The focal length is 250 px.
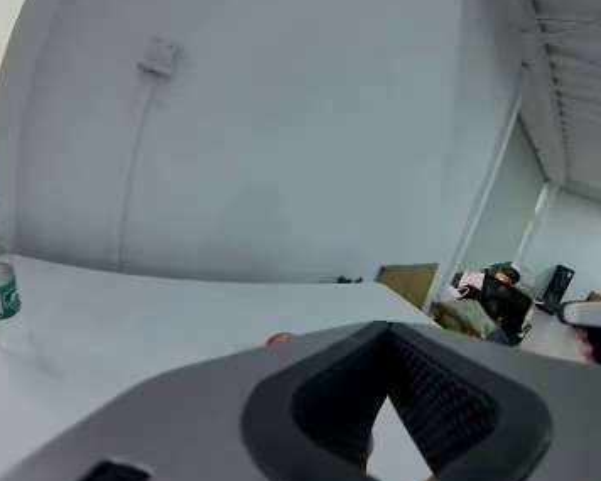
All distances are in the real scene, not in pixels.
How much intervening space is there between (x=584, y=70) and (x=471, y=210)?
1615mm

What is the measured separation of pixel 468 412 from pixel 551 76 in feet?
9.39

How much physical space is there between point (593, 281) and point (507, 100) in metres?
4.94

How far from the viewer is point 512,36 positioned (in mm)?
973

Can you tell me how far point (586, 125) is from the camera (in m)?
1.50

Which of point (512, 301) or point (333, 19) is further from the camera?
point (512, 301)

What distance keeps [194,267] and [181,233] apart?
0.11 metres

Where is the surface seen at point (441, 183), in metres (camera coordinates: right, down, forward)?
(0.742, -0.304, 1.191)

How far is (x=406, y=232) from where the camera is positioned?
1196 millimetres

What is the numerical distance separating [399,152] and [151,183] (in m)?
0.85

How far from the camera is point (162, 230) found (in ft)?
2.13

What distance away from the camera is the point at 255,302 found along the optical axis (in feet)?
2.14

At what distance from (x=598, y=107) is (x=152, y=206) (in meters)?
3.35

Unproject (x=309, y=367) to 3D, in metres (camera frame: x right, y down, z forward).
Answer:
(0.001, 0.042, 0.083)

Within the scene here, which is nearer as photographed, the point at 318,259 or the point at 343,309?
the point at 343,309

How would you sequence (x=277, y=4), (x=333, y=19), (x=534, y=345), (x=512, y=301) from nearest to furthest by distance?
(x=277, y=4) → (x=333, y=19) → (x=512, y=301) → (x=534, y=345)

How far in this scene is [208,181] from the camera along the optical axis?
657 mm

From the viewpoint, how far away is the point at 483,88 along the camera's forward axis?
104.7 centimetres

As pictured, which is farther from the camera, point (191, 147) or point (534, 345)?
point (534, 345)

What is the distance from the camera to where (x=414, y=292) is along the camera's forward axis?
1.48 metres

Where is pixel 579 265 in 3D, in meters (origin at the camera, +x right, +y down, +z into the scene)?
(5.415, 0.754, 3.121)

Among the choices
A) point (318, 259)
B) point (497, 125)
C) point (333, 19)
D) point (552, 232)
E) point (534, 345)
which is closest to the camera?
point (333, 19)

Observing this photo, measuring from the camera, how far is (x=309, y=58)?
2.018 feet
